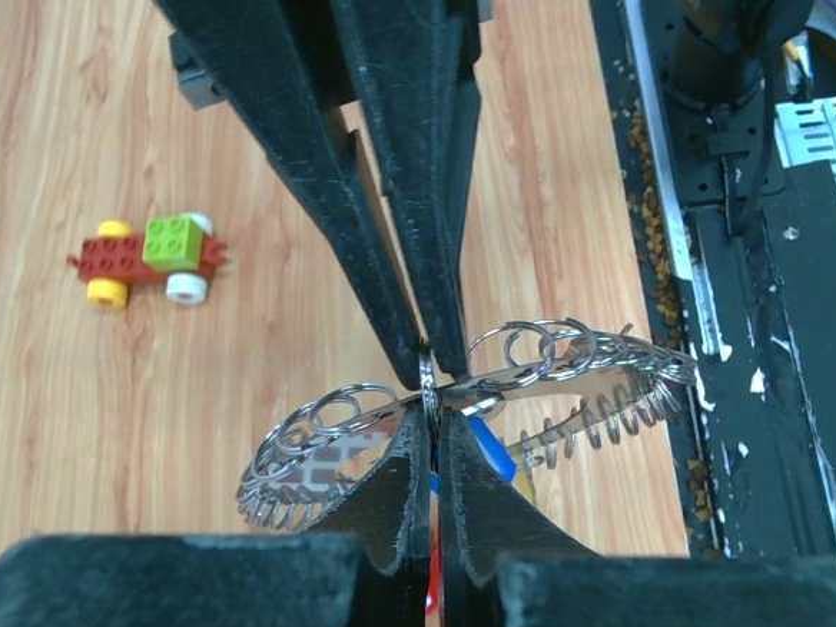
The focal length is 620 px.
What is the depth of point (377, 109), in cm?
10.6
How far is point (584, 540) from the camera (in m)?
0.376
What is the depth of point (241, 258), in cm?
46.6
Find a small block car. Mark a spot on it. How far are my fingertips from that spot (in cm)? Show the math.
Where the fingertips would meet: pixel (436, 422), depth: about 14.9 cm
Small block car: pixel (149, 258), depth: about 42.3 cm
Forward = object depth - fingertip depth = 42.3 - 14.9 = 27.4 cm
Right of the fingertips: about -20.0 cm
Down from the fingertips: about -8.0 cm
Total distance = sqrt(forward^2 + right^2 + down^2) = sqrt(27.4^2 + (-20.0)^2 + (-8.0)^2) = 34.9 cm
